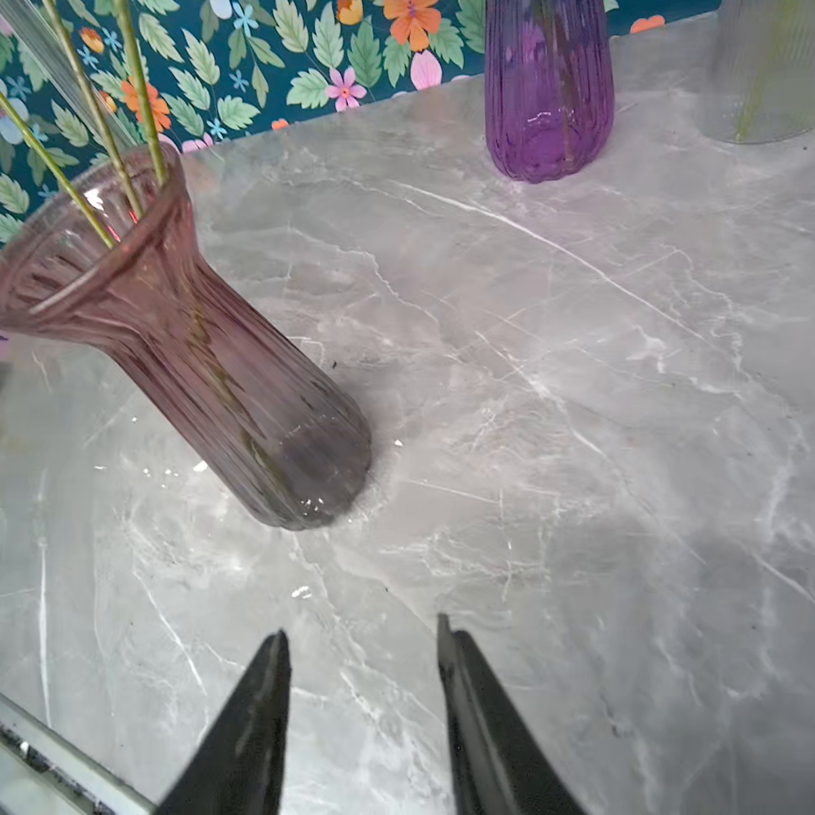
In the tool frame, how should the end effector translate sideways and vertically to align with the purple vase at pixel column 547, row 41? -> It's 142 mm to the right and 153 mm up.
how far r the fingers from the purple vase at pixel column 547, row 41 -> Around 411 mm, I'd say.
